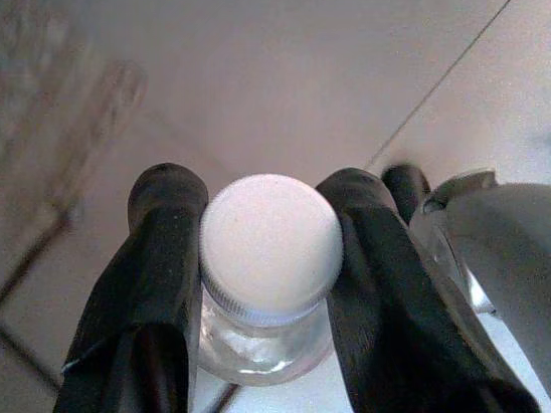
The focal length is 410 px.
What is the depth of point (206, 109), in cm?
65.4
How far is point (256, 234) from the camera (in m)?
0.078
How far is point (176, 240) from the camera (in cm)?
6.9
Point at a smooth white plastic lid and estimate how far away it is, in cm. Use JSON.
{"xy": [270, 231], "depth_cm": 7.8}
